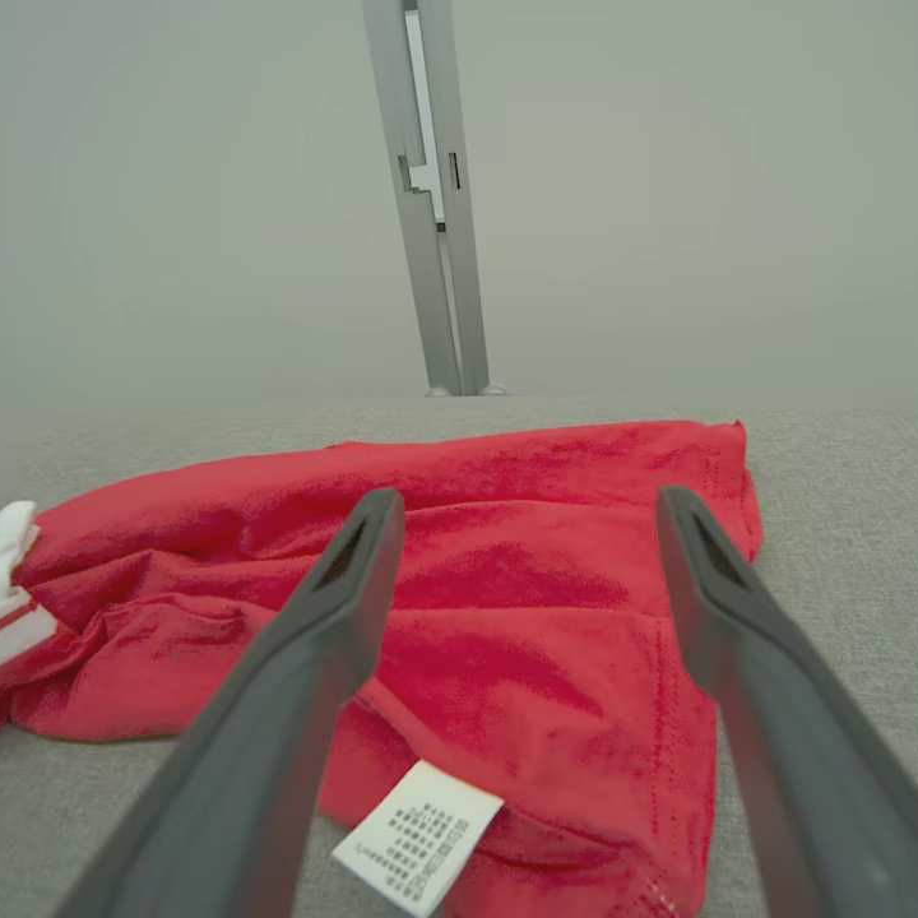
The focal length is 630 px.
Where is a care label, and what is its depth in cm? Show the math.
Position in the image: (418, 834)
Edge pixels: (379, 803), (465, 865)
Size in the image = sqrt((465 - 379)^2 + (865 - 803)^2) = 106 px
Real size ≈ 2.6 cm
Depth = focal length * real size / size in the image = 630 * 2.6 / 106 = 15.5 cm
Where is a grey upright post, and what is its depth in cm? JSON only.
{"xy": [416, 200], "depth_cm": 68.0}
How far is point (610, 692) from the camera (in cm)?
18.4
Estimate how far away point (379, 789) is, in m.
0.173
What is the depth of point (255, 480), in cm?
26.3
